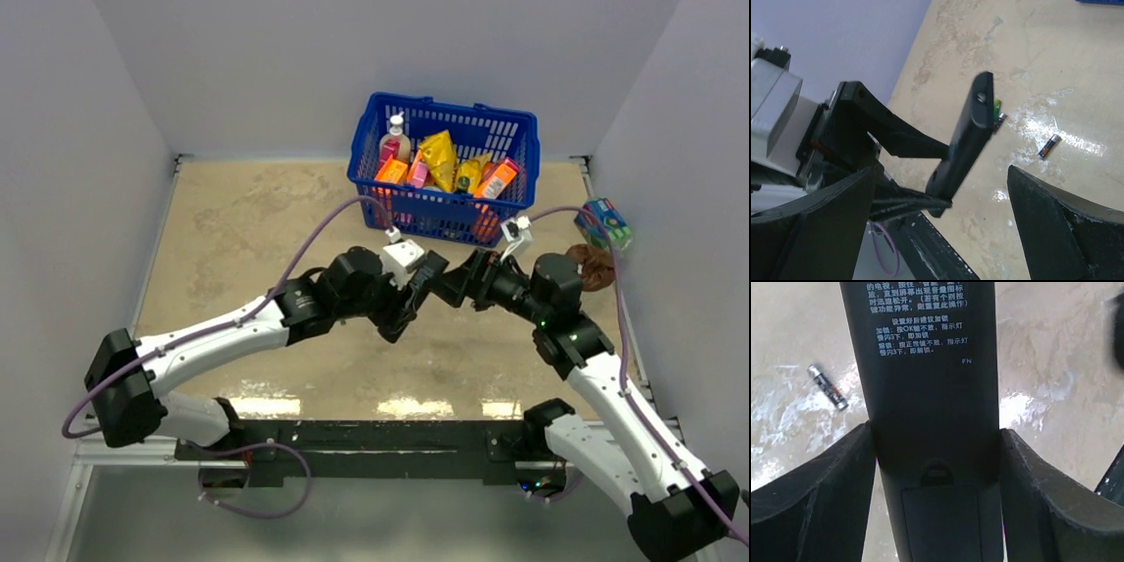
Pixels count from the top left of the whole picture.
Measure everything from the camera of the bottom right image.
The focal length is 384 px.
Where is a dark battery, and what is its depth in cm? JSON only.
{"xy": [826, 386], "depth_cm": 30.6}
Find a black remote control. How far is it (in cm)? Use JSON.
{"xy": [923, 330], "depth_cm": 11.5}
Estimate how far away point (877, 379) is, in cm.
12.3
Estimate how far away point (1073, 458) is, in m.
0.346
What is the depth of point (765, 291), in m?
0.316
